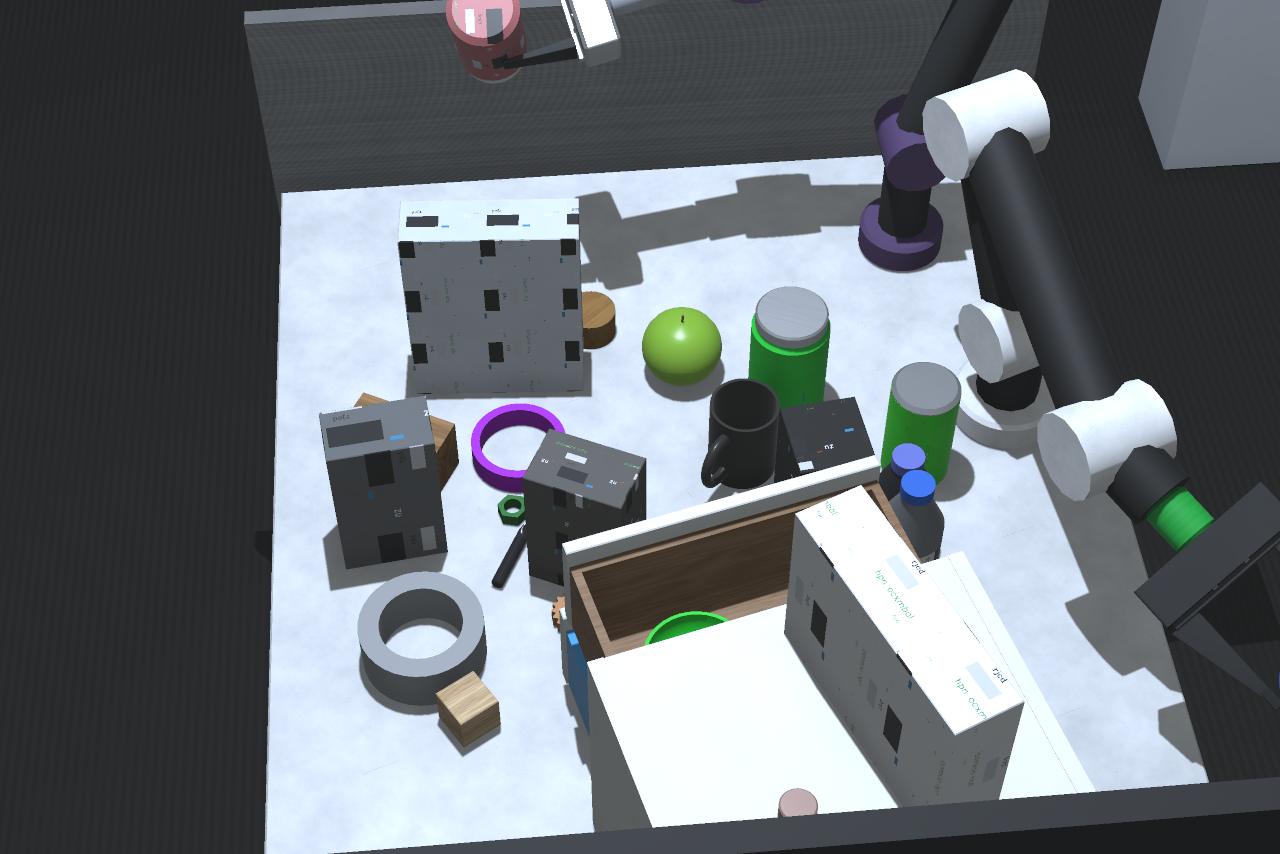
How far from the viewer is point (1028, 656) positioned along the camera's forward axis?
1.922m

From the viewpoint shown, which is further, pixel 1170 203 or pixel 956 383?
pixel 1170 203

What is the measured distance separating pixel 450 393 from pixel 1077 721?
69.9 centimetres

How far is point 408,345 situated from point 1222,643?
876 millimetres

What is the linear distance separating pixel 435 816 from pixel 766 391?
1.692 ft

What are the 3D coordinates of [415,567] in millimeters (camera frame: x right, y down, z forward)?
(-212, 133, 1986)

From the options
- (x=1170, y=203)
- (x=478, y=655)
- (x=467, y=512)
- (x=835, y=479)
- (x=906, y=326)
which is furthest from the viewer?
(x=1170, y=203)

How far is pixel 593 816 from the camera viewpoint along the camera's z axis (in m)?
1.799

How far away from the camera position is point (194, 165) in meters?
3.639

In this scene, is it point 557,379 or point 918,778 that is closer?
point 918,778

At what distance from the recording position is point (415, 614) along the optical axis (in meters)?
1.942

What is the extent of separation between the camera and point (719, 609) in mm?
1790

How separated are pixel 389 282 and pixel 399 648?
46.3cm

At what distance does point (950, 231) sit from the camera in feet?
7.439

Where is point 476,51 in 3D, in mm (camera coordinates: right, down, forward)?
(-150, -345, 1927)

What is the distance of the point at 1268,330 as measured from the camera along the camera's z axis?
339.4cm

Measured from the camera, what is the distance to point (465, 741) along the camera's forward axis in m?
1.855
